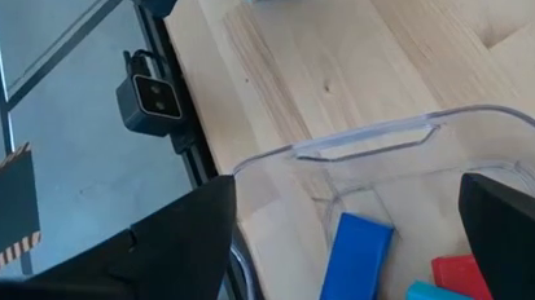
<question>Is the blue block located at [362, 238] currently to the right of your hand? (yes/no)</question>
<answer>yes</answer>
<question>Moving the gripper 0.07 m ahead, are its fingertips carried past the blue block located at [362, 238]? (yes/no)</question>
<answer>no</answer>
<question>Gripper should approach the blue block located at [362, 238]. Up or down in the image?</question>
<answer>down</answer>
